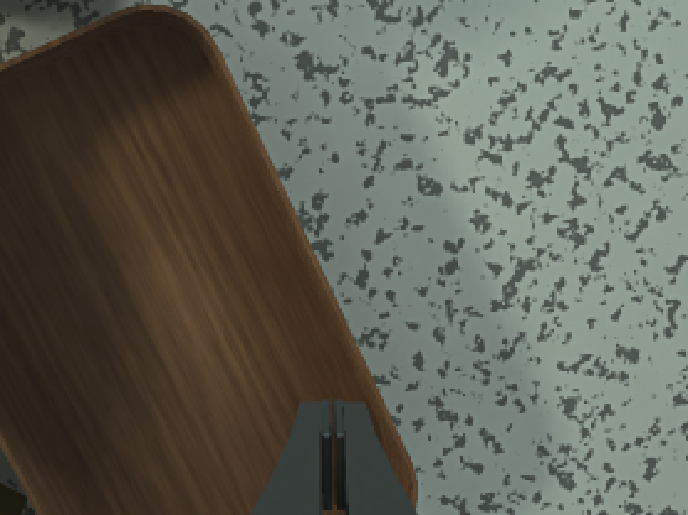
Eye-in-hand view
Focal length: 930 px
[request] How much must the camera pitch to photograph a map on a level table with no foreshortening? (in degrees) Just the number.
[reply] 14
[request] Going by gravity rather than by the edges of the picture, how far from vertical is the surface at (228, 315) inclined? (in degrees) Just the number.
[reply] 90
